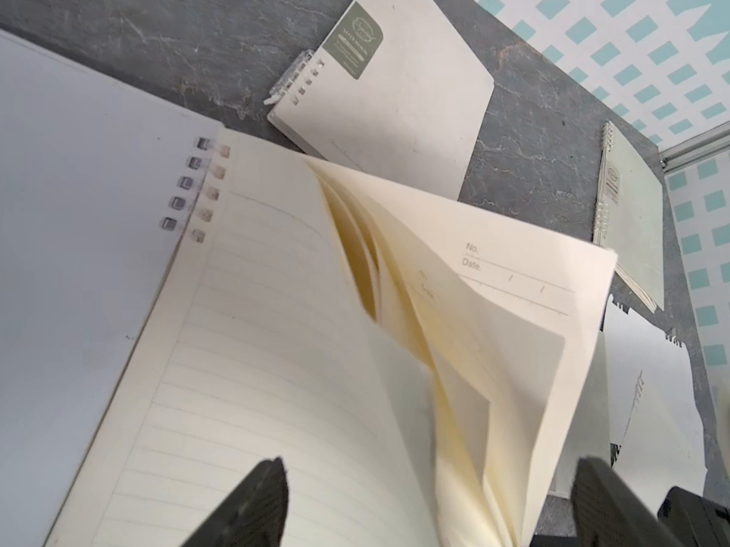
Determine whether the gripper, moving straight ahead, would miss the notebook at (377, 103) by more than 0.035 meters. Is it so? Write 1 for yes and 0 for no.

1

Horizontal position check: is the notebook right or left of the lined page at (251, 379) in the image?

Right

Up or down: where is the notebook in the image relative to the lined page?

Up

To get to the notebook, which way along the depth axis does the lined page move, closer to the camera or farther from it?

Farther

